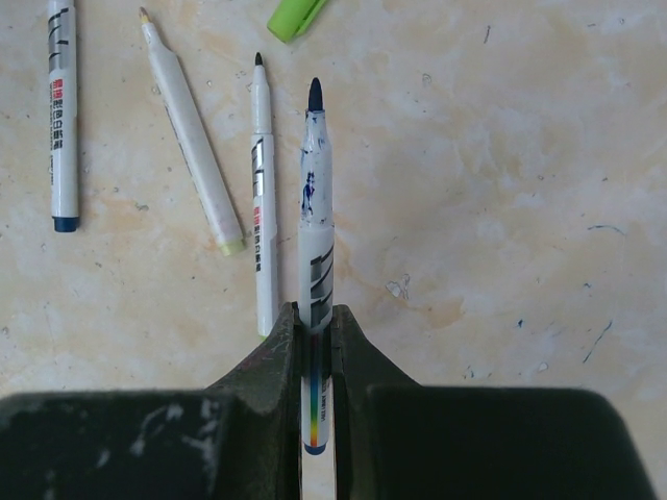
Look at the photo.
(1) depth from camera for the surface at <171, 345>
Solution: The surface at <171, 345> sits about 20.7 centimetres away.
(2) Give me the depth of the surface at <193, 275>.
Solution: 20.0 centimetres from the camera.
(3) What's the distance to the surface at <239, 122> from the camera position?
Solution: Close to 18.6 centimetres.
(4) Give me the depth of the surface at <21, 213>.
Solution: About 19.8 centimetres.
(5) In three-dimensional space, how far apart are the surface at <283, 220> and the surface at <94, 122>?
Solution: Somewhere around 9.9 centimetres.
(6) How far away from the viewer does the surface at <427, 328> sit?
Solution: Maybe 20.0 centimetres.
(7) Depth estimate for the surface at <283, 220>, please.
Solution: About 19.3 centimetres from the camera.
